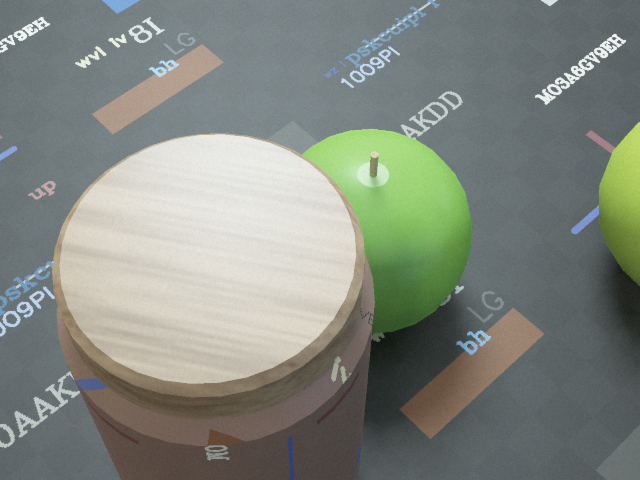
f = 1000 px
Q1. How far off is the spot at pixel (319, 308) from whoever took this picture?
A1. 206 mm

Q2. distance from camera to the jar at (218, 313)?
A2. 205 mm

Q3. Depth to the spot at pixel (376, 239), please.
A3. 312 mm

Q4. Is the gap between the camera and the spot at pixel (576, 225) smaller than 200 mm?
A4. nope

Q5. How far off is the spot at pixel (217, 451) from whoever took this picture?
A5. 213 mm

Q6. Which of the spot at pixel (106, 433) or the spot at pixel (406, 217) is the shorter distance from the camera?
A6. the spot at pixel (106, 433)

